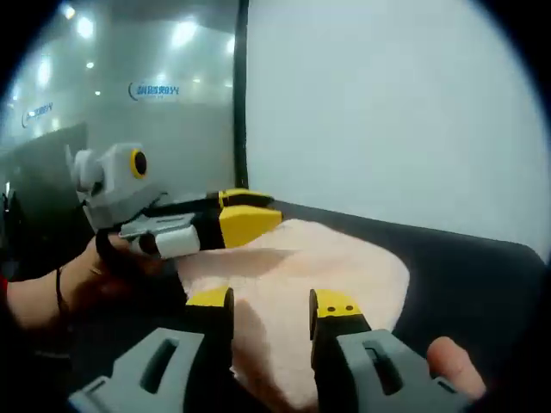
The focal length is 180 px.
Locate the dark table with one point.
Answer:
(482, 275)

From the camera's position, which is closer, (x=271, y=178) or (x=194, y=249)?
(x=194, y=249)

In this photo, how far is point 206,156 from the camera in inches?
30.54

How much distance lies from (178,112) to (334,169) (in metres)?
0.686

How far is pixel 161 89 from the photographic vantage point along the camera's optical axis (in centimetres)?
54.5

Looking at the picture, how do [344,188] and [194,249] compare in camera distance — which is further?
[344,188]

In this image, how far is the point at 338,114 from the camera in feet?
1.637

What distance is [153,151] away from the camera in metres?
0.604

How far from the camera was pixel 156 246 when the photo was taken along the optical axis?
112 millimetres

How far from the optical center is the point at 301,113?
598mm

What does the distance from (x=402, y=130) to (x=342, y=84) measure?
0.794 ft

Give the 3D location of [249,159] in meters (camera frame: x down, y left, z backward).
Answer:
(-0.230, 0.126, -0.864)

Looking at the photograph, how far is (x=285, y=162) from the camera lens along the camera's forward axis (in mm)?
705

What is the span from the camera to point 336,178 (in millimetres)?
563

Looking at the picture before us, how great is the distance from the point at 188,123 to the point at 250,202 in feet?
2.331

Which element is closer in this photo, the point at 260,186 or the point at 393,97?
the point at 393,97

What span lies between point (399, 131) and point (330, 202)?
32.9 cm

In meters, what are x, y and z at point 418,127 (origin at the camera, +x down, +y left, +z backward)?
(-0.207, -0.377, -0.330)
